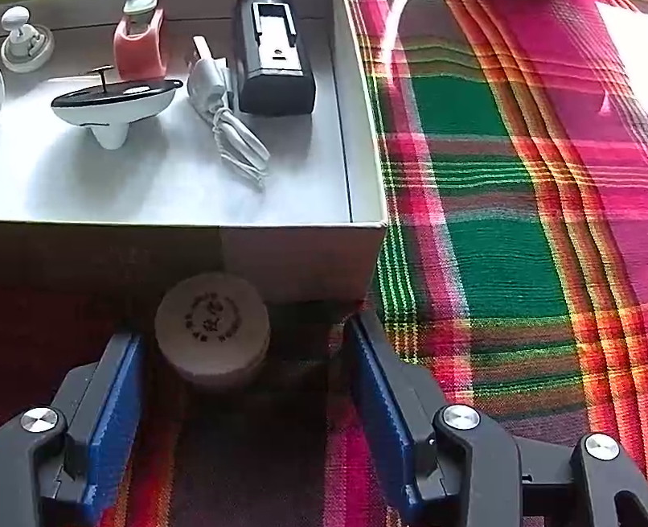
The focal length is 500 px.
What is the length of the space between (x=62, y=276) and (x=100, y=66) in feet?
0.367

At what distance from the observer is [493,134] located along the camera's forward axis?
183mm

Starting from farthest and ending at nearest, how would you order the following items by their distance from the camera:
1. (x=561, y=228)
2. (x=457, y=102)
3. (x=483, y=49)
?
(x=483, y=49)
(x=457, y=102)
(x=561, y=228)

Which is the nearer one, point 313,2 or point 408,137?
point 408,137

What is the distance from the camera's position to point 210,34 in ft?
0.652

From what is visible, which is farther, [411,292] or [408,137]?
[408,137]

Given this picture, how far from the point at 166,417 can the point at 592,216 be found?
156 mm

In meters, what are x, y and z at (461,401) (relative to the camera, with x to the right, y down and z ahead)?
(0.038, 0.038, 0.127)

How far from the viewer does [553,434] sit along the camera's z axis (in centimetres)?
12.3

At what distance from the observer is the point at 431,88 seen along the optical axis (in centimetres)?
19.4

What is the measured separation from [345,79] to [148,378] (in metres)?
0.117

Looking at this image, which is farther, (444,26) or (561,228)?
(444,26)

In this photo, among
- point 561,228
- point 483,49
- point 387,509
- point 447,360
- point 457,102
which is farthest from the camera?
point 483,49

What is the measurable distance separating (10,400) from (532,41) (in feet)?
0.895

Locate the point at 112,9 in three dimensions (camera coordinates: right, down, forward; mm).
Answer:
(-97, -119, 194)

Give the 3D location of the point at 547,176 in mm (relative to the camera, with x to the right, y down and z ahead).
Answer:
(85, -30, 171)

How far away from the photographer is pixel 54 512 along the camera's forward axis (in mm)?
63

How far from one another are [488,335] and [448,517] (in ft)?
0.233

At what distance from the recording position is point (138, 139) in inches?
6.47

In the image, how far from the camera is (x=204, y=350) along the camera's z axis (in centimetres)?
10.9

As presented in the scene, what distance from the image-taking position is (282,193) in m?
0.156

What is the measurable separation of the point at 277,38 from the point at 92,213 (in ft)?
0.302

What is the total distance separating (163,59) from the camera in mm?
177
